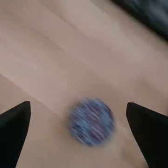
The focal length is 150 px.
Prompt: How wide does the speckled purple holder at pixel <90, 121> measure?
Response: ~6.9 centimeters

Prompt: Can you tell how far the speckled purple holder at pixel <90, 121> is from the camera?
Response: ~20.8 centimeters

